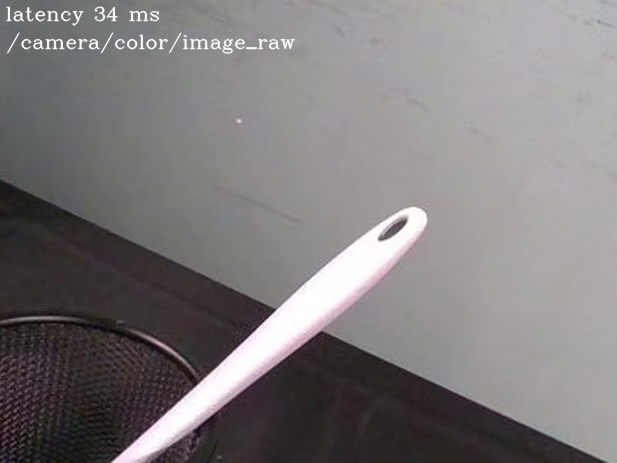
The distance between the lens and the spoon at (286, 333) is 17.6 centimeters.
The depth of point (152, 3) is 74.2 centimeters.
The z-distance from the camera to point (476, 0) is 62.2 centimeters.
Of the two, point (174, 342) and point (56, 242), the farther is point (56, 242).
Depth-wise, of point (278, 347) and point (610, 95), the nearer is point (278, 347).
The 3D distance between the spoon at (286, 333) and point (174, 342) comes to 21.6 centimeters.
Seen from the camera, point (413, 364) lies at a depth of 75.9 centimeters.
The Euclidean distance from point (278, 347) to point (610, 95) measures 55.3 centimeters.
